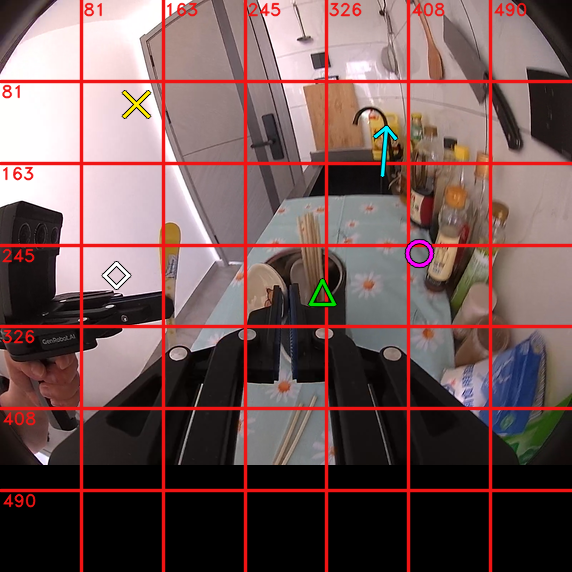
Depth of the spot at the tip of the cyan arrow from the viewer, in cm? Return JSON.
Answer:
{"estimate_cm": 79.4}
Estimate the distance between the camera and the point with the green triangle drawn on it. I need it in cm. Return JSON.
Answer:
{"estimate_cm": 28.3}
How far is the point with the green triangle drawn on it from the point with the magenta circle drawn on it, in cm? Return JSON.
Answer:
{"estimate_cm": 29.7}
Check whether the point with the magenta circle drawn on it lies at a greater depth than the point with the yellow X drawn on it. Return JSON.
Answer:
{"estimate": false}
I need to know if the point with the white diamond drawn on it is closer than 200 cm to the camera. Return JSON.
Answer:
{"estimate": true}
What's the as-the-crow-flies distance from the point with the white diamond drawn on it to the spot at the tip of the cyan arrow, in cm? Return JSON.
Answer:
{"estimate_cm": 171.5}
